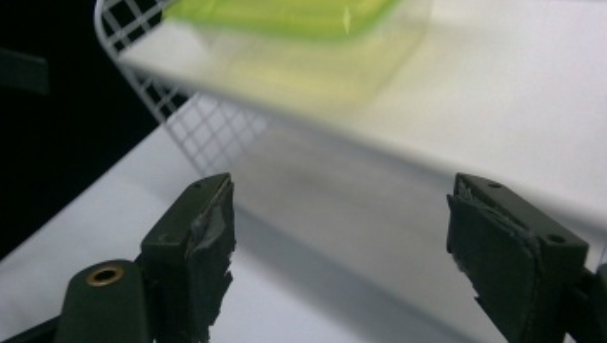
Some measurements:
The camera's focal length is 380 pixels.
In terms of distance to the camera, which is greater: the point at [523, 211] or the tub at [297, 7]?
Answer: The tub at [297, 7].
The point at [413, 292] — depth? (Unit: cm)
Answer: 31.7 centimeters.
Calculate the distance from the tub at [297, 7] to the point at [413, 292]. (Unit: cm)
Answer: 24.5 centimeters.
